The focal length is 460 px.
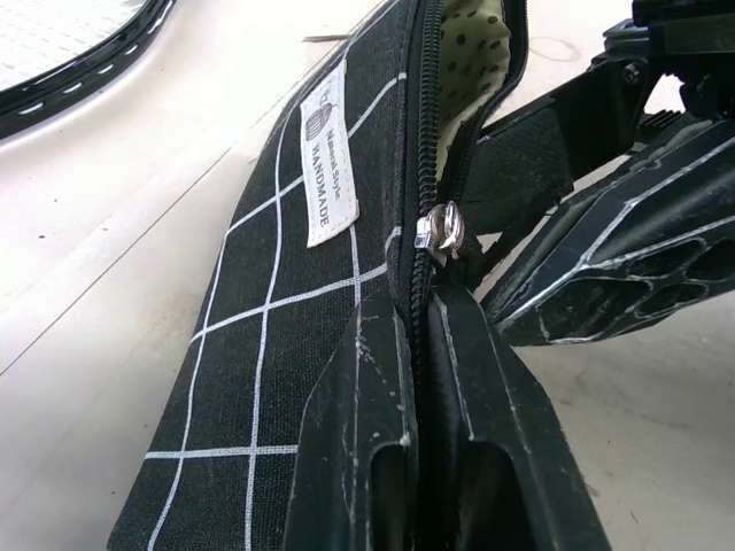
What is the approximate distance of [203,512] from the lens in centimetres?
11.2

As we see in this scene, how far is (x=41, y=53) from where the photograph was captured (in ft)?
0.947

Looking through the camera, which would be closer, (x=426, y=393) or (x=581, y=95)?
(x=426, y=393)

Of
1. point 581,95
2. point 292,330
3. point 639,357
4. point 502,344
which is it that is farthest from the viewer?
point 639,357

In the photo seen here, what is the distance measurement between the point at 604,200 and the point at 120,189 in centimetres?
23.4

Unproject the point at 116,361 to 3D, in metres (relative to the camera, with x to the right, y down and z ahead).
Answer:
(-0.096, 0.032, 0.172)

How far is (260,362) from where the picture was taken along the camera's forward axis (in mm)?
124

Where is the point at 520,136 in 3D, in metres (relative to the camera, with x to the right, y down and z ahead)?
(0.049, -0.046, 0.145)

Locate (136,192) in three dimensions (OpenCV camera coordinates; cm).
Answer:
(-12.2, -4.5, 23.6)

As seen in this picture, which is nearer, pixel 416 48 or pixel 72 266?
pixel 416 48

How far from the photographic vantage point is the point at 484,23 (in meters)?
0.110

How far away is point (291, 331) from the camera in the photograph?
0.120 metres

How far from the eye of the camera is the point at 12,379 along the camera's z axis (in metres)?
0.164

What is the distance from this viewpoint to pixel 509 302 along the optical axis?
8.6cm

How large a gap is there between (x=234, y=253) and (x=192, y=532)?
9.7cm

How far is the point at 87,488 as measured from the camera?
0.139 metres

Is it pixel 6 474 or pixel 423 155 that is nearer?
pixel 423 155

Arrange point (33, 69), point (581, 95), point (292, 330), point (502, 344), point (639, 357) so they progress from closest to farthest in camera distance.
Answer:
point (502, 344)
point (292, 330)
point (581, 95)
point (639, 357)
point (33, 69)

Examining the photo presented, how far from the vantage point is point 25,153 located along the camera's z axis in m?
0.252

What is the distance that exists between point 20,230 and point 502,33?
0.226 meters

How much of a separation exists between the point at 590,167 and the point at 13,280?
0.771 ft

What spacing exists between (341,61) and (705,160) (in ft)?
0.367

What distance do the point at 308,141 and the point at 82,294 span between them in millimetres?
121
